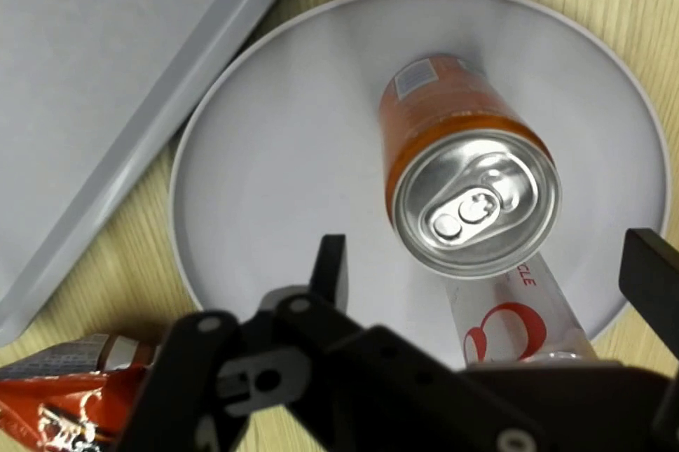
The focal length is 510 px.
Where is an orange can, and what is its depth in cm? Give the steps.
Pixel: (461, 155)
Edge pixels: (392, 228), (517, 116)
Apparent size = √((517 − 392)² + (228 − 116)²) = 168 px
Actual size ≈ 5.2 cm
Depth = focal length × actual size / apparent size = 510 × 5.2 / 168 = 15.8 cm
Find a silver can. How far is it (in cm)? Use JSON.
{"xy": [509, 315], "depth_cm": 22.7}
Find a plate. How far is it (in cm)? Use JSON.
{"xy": [272, 179], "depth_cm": 26.9}
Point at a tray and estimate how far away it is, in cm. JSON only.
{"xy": [62, 101], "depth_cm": 24.5}
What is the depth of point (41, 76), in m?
0.239
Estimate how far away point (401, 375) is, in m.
0.083
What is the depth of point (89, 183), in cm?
26.4
